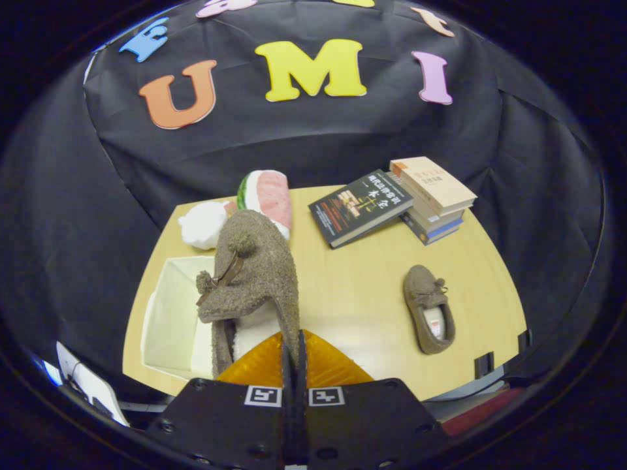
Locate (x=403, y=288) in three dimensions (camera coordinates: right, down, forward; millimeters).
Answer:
(213, 144, 451)

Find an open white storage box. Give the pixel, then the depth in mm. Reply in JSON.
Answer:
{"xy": [168, 320], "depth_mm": 334}

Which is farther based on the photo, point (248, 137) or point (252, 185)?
point (248, 137)

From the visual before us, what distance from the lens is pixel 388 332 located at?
1.239 ft

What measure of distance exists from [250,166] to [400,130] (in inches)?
24.74

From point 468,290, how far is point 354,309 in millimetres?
315

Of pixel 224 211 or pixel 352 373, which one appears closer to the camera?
pixel 352 373

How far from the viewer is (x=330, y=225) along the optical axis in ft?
1.840

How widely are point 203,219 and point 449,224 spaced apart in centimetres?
71.2

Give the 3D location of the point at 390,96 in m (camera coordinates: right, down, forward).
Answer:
(0.294, -0.590, 0.571)

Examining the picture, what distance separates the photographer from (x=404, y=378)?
28.7 centimetres

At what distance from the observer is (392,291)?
1.475ft

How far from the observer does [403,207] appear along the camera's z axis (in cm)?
52.4

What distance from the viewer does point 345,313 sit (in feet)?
1.389

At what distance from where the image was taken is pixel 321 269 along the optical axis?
0.514m

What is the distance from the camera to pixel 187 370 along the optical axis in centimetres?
30.6

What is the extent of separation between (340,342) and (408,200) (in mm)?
426

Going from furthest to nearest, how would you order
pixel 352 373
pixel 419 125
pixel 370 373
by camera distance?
1. pixel 419 125
2. pixel 370 373
3. pixel 352 373
